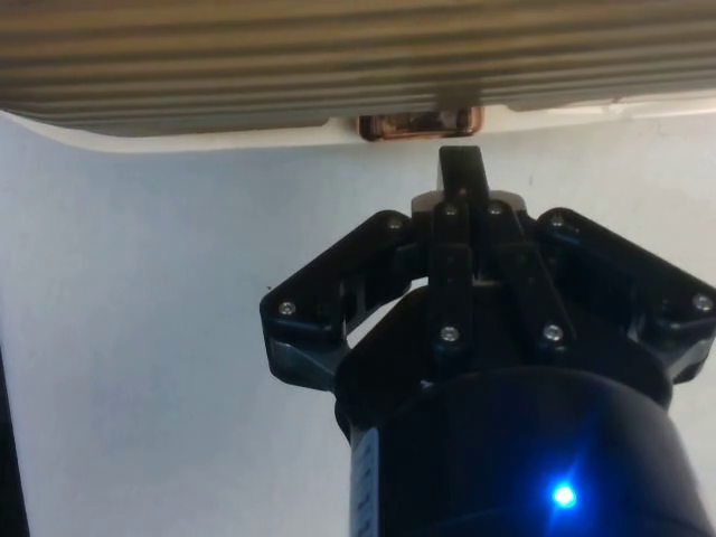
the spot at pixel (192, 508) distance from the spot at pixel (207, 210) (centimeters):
23.8
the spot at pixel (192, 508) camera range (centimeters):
51.5
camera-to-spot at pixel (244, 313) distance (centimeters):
44.3
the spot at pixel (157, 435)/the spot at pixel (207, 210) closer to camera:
spot at pixel (207, 210)
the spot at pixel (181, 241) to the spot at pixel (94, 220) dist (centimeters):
5.4
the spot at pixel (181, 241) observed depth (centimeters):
42.4
